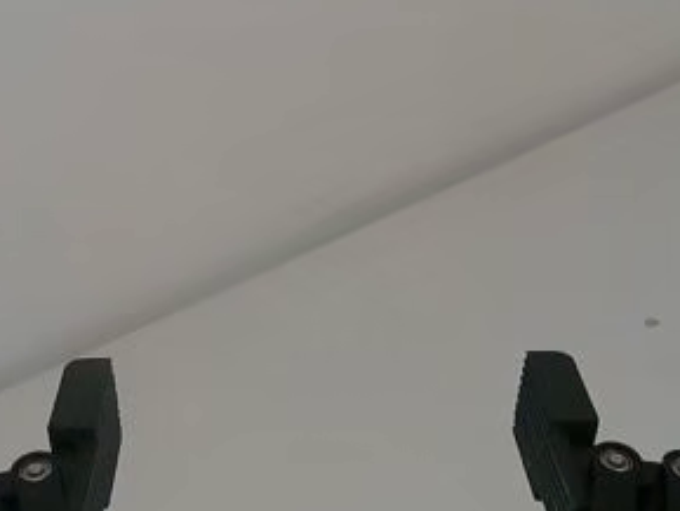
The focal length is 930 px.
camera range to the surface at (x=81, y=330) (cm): 48
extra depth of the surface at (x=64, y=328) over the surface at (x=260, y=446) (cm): 9
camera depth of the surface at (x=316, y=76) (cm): 47
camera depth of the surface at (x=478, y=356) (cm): 42
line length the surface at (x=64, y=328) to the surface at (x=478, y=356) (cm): 21
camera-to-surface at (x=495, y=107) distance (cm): 53
